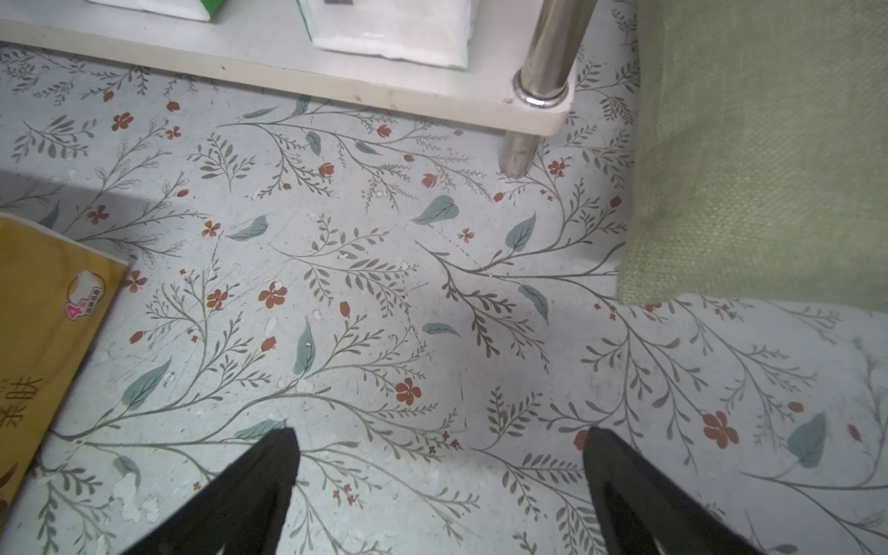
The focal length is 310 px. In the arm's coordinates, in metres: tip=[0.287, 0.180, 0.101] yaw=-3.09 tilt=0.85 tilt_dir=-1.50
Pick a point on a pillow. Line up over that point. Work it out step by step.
Pillow: at (760, 211)
Where the gripper would land: (445, 431)
Offset right in the picture ≈ 0.122 m
Offset up in the picture ≈ 0.078 m
Picture right, in the arm's axes = (cos(yaw), sin(yaw)) = (cos(-3.09), sin(-3.09)) = (-0.999, -0.052)
Picture up, in the arm's axes = (-sin(yaw), cos(yaw)) = (0.052, -0.999)
Move = offset right × picture right + offset up × picture up = 0.122 × (-0.999, -0.052) + 0.078 × (0.052, -0.999) = (-0.118, -0.084) m
Goal = tip + move = (0.287, 0.180) + (-0.118, -0.084) = (0.169, 0.096) m
Length of the move = √((-0.118)² + (-0.084)²) = 0.145 m
Lined up before moving (within 0.02 m)? 0.145 ≥ 0.02, so no
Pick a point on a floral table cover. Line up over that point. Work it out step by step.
Floral table cover: at (365, 293)
Where the gripper would land: (445, 431)
Offset right in the picture ≈ -0.053 m
Offset up in the picture ≈ 0.077 m
Picture right, in the arm's axes = (cos(yaw), sin(yaw)) = (cos(-3.09), sin(-3.09)) = (-0.999, -0.052)
Picture up, in the arm's axes = (-sin(yaw), cos(yaw)) = (0.052, -0.999)
Move = offset right × picture right + offset up × picture up = -0.053 × (-0.999, -0.052) + 0.077 × (0.052, -0.999) = (0.057, -0.074) m
Goal = tip + move = (0.287, 0.180) + (0.057, -0.074) = (0.344, 0.106) m
Length of the move = √(0.057² + (-0.074)²) = 0.093 m
Lined up before moving (within 0.02 m)? 0.093 ≥ 0.02, so no
